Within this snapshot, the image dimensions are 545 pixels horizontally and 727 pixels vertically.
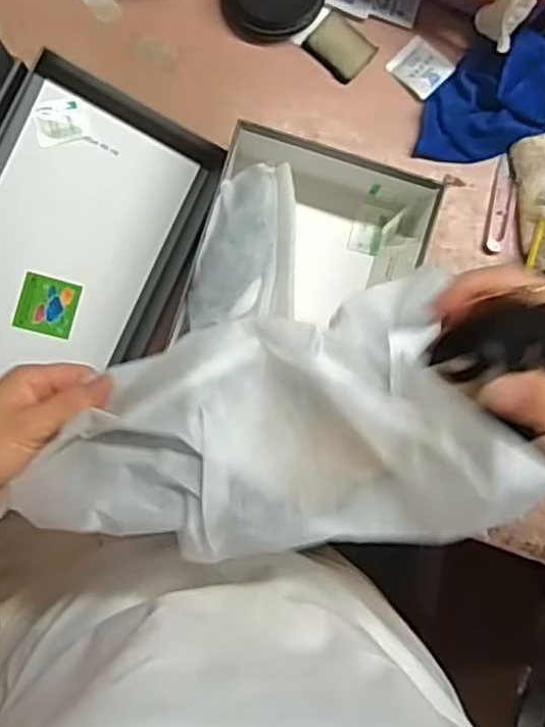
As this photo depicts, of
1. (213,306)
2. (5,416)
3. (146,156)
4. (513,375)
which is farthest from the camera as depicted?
(146,156)

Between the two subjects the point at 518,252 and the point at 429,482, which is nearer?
the point at 429,482

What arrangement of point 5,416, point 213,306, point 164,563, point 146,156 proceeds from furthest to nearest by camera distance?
point 146,156
point 213,306
point 164,563
point 5,416

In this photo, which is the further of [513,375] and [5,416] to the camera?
[5,416]

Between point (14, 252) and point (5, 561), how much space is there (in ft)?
0.839

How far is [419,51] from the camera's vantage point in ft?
2.168

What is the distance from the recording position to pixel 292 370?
1.240 feet

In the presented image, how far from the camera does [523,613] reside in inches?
42.17

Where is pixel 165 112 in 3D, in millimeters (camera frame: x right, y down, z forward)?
(-97, -227, 621)

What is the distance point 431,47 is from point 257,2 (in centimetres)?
16.8

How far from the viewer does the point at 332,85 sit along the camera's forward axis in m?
0.661

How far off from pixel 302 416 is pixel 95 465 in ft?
0.382

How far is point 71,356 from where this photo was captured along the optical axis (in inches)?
24.50

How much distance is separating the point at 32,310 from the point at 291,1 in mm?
362

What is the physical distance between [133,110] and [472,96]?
0.308m

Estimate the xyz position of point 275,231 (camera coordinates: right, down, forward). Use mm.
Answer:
(0, -110, 580)

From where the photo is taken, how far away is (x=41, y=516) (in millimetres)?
408

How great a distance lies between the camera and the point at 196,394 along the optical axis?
0.374 meters

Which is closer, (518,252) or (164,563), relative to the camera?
(164,563)

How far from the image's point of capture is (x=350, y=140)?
664 millimetres

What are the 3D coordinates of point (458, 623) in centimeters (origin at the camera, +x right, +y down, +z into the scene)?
(27.9, 39.0, 116.4)

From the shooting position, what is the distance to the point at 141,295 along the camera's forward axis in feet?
2.116

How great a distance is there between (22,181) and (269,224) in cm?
21.2
